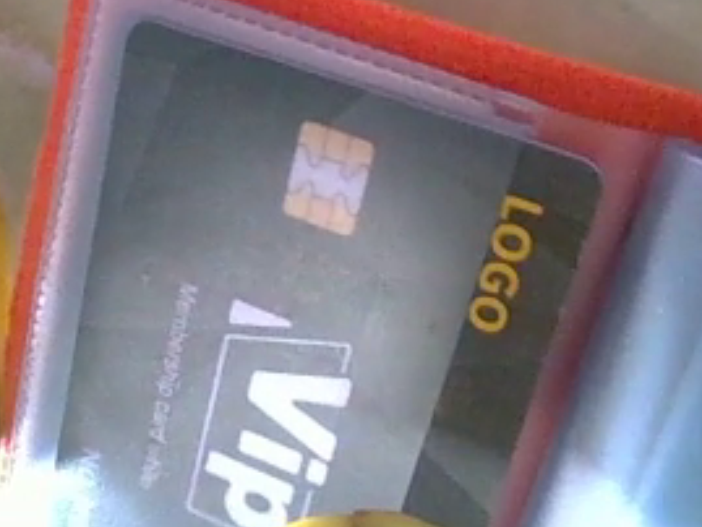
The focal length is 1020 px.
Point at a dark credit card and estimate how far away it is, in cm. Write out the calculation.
Location: (332, 270)
Edges: (81, 305), (513, 443)
Span in pixels = sqrt((513 - 81)^2 + (443 - 305)^2) = 454 px
Physical span ≈ 5.0 cm
Distance from the camera = focal length * physical span / span in pixels = 1020 * 5.0 / 454 = 11.2 cm
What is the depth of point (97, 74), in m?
0.112
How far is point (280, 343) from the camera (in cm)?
10.6
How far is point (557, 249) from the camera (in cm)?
9.5
